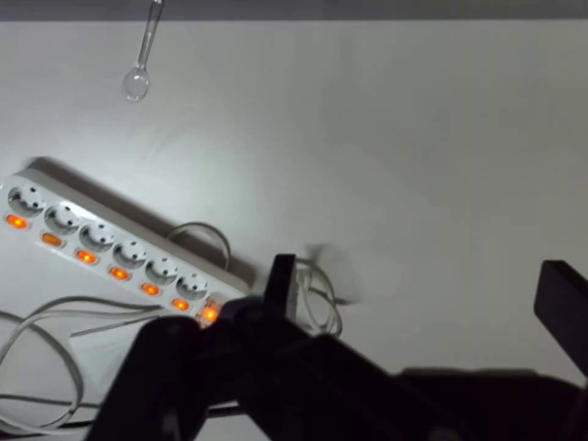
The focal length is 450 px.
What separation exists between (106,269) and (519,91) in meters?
0.569

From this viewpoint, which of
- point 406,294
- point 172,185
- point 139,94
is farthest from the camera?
point 406,294

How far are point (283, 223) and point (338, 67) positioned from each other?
0.697ft

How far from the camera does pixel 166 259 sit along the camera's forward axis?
0.583m

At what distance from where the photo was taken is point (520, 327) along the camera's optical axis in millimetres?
695

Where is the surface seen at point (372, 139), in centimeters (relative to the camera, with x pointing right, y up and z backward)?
(10.1, 10.5, -57.4)

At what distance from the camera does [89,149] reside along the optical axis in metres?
0.567

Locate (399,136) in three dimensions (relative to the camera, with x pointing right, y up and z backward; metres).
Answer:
(0.137, 0.109, -0.574)

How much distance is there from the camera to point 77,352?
666 millimetres

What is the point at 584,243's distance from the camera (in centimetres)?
64.3

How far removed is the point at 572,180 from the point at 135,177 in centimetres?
59.2

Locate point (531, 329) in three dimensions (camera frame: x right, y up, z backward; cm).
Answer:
(38.6, -17.8, -69.7)

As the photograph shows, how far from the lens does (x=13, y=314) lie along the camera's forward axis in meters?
0.644

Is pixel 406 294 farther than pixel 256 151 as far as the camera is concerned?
Yes

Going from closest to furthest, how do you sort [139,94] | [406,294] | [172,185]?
[139,94]
[172,185]
[406,294]

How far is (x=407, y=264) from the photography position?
642 millimetres

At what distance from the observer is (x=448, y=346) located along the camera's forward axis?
70.1 cm

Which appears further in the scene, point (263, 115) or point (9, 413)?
point (9, 413)

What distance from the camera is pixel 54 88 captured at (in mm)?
541

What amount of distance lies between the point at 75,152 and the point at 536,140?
0.589 metres

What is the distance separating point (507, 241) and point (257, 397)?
61.2 centimetres

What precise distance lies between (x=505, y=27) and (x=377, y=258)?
13.36 inches

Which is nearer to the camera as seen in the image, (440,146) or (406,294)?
(440,146)
